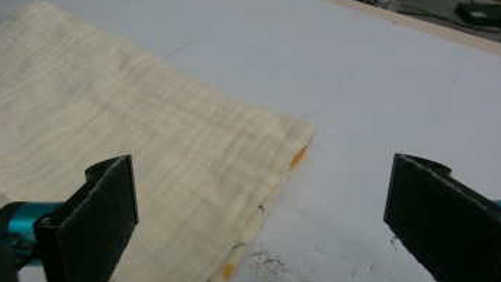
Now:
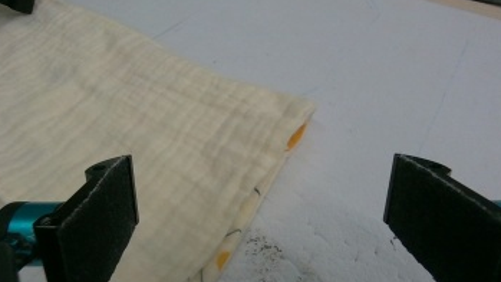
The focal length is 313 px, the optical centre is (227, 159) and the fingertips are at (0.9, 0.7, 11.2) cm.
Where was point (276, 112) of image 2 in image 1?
[280, 133]
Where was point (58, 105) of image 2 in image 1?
[72, 120]
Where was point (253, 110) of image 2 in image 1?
[258, 130]
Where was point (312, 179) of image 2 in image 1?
[312, 197]
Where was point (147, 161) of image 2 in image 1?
[157, 176]
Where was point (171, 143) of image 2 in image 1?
[180, 159]
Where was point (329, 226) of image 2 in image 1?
[328, 242]
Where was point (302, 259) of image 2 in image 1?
[302, 273]
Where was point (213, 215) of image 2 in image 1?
[220, 229]
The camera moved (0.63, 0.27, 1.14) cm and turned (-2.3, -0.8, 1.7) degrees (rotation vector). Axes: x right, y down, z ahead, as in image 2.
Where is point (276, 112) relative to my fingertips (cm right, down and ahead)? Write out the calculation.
Match in image 1: (280, 133)
Lens distortion: small
With the camera's turn undone = (280, 133) rotated by (2.3, 0.8, -1.7) degrees = (284, 119)
Parallax in x = 284 − 276 = 8 px, too small to triangulate
Depth ≈ 19.6 cm
Right of the camera = (x − centre x) × depth ÷ focal length = (276 − 227) × 19.6 ÷ 313 = 3.1 cm
Down from the camera = (y − centre y) × depth ÷ focal length = (112 − 159) × 19.6 ÷ 313 = -2.9 cm
From the fingertips = (right, down, depth) − fingertips = (3.1, -2.9, 19.6) − (0.9, 0.7, 11.2) = (2.2, -3.6, 8.4) cm
Between the fingers? no
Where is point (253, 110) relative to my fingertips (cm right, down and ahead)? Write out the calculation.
Match in image 1: (258, 130)
Lens distortion: small
With the camera's turn undone = (258, 130) rotated by (2.3, 0.8, -1.7) degrees = (262, 116)
Parallax in x = 262 − 253 = 9 px, too small to triangulate
Depth ≈ 19.8 cm
Right of the camera = (x − centre x) × depth ÷ focal length = (253 − 227) × 19.8 ÷ 313 = 1.6 cm
Down from the camera = (y − centre y) × depth ÷ focal length = (110 − 159) × 19.8 ÷ 313 = -3.1 cm
From the fingertips = (right, down, depth) − fingertips = (1.6, -3.1, 19.8) − (0.9, 0.7, 11.2) = (0.7, -3.8, 8.6) cm
Between the fingers? no
